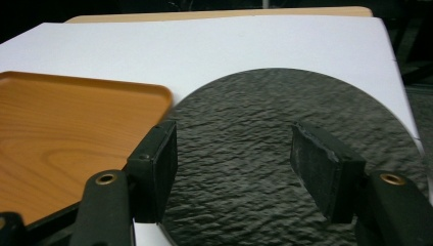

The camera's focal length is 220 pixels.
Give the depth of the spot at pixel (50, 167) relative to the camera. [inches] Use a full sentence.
Measured from the camera, the spot at pixel (50, 167) is 9.0 inches away.
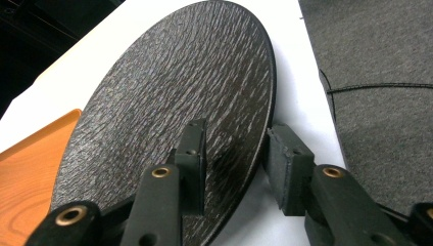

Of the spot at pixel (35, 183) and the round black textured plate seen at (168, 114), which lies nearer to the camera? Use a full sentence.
Checking the spot at pixel (35, 183) against the round black textured plate seen at (168, 114), the one with less depth is the round black textured plate seen at (168, 114).
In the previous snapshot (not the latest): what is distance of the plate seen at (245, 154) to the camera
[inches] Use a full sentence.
The range from the camera to the plate seen at (245, 154) is 7.7 inches.
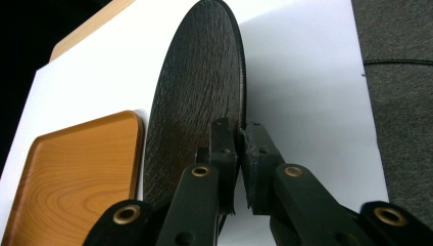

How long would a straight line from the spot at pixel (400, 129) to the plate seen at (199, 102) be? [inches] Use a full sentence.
Going straight from the spot at pixel (400, 129) to the plate seen at (199, 102) covers 28.7 inches.
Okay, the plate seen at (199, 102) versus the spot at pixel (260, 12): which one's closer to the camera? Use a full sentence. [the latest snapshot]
Comparing the plate seen at (199, 102) with the spot at pixel (260, 12), the nearer to the camera is the plate seen at (199, 102).
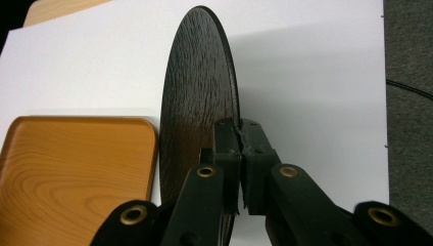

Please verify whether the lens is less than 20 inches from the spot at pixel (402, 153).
No.
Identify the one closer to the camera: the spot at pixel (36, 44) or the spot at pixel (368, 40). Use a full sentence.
Comparing the spot at pixel (36, 44) with the spot at pixel (368, 40), the nearer to the camera is the spot at pixel (368, 40).
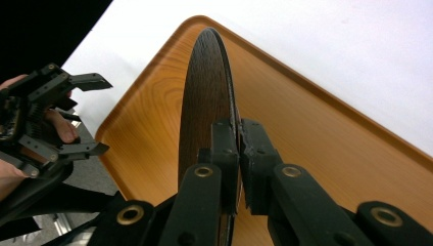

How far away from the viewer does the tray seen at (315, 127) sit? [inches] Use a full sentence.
The camera sees the tray seen at (315, 127) at a depth of 9.6 inches.
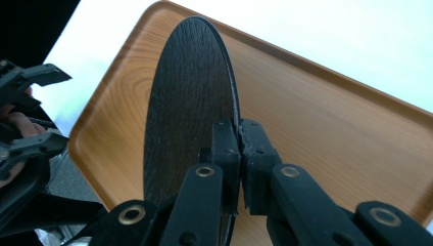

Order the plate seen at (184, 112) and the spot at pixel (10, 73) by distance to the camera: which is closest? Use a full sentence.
For the plate seen at (184, 112) versus the spot at pixel (10, 73), closer to the camera is the plate seen at (184, 112).
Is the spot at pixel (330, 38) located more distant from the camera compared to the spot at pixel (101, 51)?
No.
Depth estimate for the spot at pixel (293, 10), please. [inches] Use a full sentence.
Measured from the camera, the spot at pixel (293, 10) is 9.5 inches away.
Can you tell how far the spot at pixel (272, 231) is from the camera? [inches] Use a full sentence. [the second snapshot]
The depth at the spot at pixel (272, 231) is 3.8 inches.
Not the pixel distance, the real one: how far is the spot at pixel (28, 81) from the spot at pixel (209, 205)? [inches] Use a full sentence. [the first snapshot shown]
In the real scene, the spot at pixel (28, 81) and the spot at pixel (209, 205) are separated by 15.8 inches, point to point.
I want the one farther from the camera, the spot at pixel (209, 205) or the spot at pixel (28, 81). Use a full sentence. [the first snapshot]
In terms of distance to the camera, between the spot at pixel (209, 205) and the spot at pixel (28, 81) the larger belongs to the spot at pixel (28, 81).
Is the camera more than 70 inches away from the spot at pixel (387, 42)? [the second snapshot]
No.
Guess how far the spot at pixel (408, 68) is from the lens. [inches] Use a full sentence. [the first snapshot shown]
The camera sees the spot at pixel (408, 68) at a depth of 43.8 inches.
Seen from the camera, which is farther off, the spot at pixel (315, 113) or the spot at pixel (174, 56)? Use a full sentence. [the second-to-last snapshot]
Between the spot at pixel (315, 113) and the spot at pixel (174, 56), the greater distance from the camera belongs to the spot at pixel (174, 56).
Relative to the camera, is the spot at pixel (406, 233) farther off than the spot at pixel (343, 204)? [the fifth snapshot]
No.
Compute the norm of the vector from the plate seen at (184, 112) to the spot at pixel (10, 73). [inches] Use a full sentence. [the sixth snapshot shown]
As the crow flies, the plate seen at (184, 112) to the spot at pixel (10, 73) is 8.0 inches.
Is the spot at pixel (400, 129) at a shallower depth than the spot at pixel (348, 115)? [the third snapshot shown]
No.
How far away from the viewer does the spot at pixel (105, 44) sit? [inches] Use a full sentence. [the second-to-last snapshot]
Along the camera's viewing axis, the spot at pixel (105, 44) is 16.2 inches out.
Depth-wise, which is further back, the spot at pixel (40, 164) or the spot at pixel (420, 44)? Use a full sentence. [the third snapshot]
Of the spot at pixel (40, 164) and the spot at pixel (420, 44), the one with the larger depth is the spot at pixel (420, 44).
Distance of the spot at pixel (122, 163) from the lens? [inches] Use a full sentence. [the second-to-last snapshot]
Judging by eye, the spot at pixel (122, 163) is 13.2 inches from the camera.
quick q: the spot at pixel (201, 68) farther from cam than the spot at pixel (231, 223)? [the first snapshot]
Yes.
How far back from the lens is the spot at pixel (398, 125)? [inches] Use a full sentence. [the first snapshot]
Along the camera's viewing axis, the spot at pixel (398, 125) is 6.8 inches out.
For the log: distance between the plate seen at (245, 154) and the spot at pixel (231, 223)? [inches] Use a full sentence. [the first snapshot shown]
The direct distance between the plate seen at (245, 154) and the spot at pixel (231, 223) works out to 2.4 inches.
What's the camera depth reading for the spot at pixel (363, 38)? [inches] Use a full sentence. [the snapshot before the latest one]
The spot at pixel (363, 38) appears at a camera distance of 9.8 inches.
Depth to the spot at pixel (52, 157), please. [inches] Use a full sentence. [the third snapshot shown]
From the lens, the spot at pixel (52, 157) is about 16.8 inches away.
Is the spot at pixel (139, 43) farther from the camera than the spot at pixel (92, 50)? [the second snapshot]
No.
